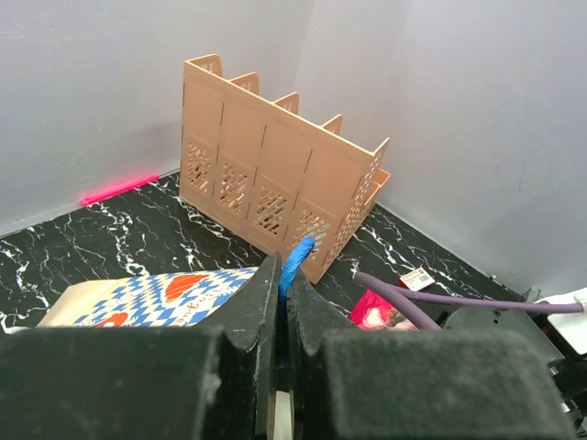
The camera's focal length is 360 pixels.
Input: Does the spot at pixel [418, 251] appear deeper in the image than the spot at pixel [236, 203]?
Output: yes
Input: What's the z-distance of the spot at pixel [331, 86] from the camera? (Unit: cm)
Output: Depth: 89.1 centimetres.
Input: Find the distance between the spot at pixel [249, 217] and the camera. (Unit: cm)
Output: Estimated at 64.5 centimetres.
